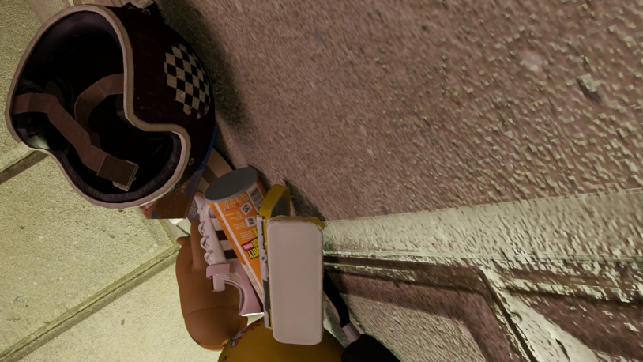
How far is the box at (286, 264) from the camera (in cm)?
86.0
